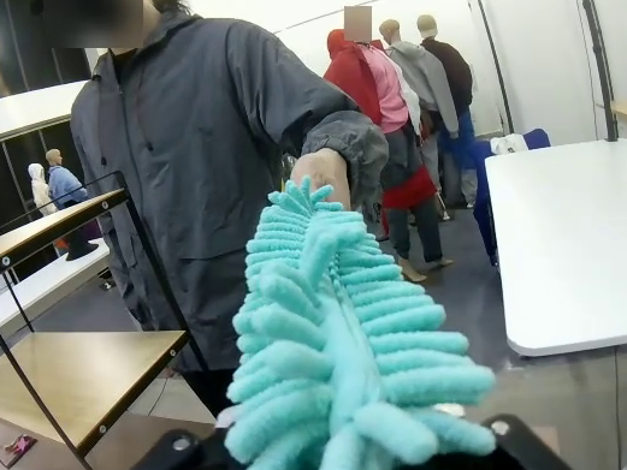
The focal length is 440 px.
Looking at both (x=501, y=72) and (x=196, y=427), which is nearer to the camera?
(x=196, y=427)

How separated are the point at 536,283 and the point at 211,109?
1.928 ft

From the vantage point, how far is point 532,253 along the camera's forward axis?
2.463 ft

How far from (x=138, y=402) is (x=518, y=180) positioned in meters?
2.268

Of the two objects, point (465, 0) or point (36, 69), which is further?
point (36, 69)

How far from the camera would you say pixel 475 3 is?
3.058 meters

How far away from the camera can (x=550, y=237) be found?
78.4cm

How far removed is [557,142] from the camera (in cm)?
319.4

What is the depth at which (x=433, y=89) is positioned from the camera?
299.6 centimetres

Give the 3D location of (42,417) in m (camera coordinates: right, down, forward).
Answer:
(-0.298, 0.196, 0.379)

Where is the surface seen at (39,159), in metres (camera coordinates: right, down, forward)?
(-4.804, -1.368, 6.472)

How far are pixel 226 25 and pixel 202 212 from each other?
29.6cm

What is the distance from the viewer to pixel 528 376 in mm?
1537

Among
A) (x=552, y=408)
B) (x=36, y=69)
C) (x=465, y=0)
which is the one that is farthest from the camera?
(x=36, y=69)

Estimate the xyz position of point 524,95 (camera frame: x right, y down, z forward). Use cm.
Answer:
(170.7, -115.4, 312.8)

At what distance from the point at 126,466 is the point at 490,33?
3.589 meters

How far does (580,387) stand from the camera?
136.5cm

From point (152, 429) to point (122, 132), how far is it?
477 mm

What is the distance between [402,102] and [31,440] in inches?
87.40

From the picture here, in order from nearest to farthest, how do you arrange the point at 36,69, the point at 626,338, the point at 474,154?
the point at 626,338 < the point at 474,154 < the point at 36,69

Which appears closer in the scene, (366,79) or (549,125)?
(366,79)

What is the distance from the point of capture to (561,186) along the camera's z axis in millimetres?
1018

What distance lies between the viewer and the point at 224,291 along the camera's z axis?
686 mm
